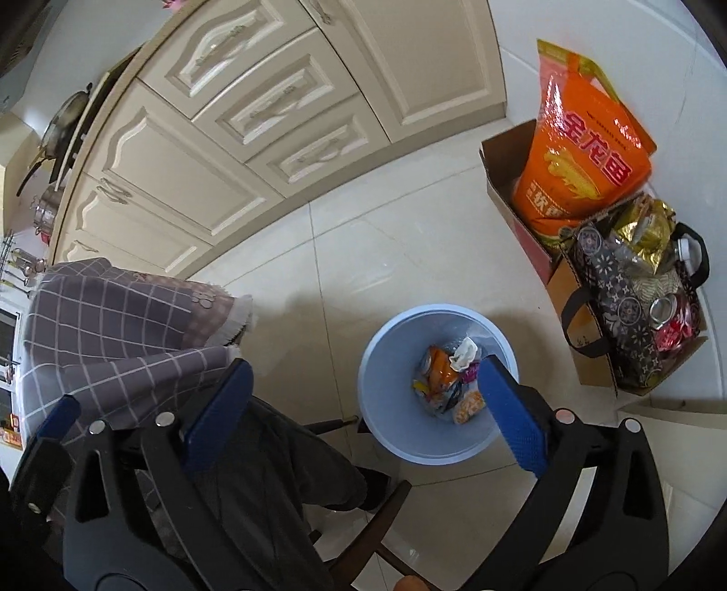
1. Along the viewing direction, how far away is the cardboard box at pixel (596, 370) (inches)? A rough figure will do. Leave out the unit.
15
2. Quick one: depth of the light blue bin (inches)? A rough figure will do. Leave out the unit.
18
